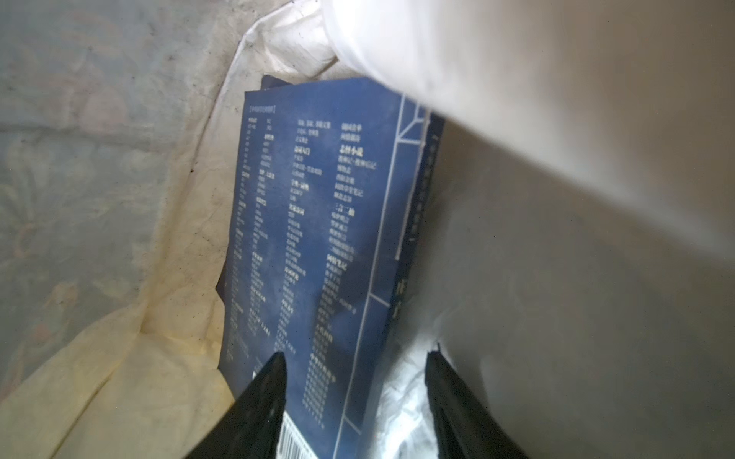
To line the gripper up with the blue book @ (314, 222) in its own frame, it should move 20 millimeters left and 38 millimeters up.
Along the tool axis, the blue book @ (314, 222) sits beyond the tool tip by 37 millimeters.
